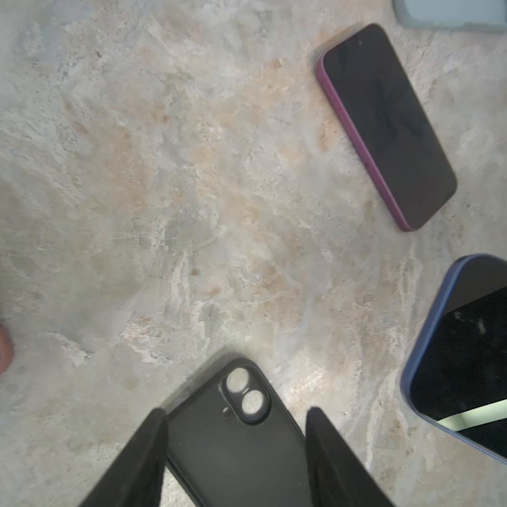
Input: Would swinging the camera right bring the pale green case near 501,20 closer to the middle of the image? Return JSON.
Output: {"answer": "yes"}
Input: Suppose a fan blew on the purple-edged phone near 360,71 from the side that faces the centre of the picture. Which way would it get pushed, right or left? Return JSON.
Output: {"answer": "right"}
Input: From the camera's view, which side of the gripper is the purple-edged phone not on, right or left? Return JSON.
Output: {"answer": "left"}
